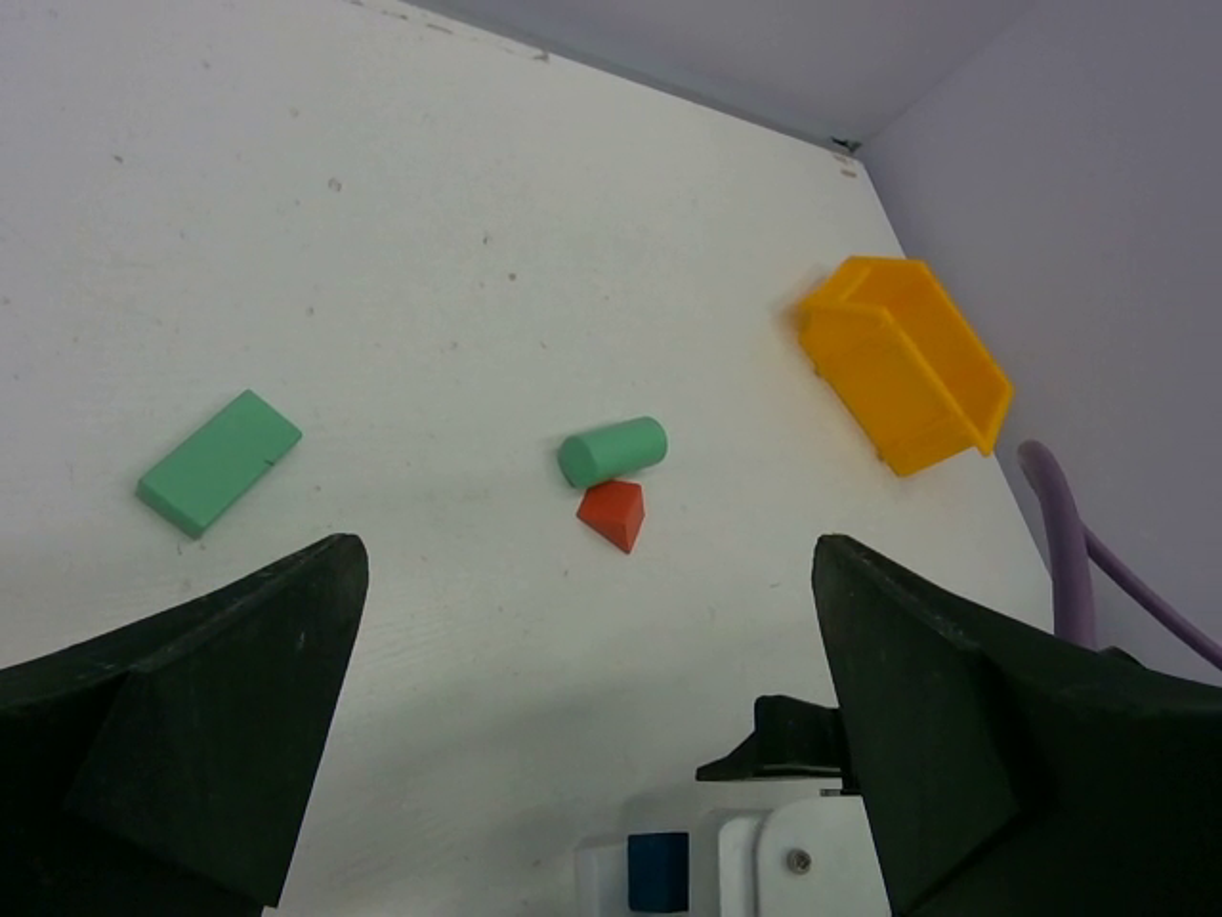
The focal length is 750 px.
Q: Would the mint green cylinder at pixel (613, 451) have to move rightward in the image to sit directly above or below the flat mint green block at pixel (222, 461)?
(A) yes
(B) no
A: B
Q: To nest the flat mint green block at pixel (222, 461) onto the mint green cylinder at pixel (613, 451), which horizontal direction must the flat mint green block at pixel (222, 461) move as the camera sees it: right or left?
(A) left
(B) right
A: B
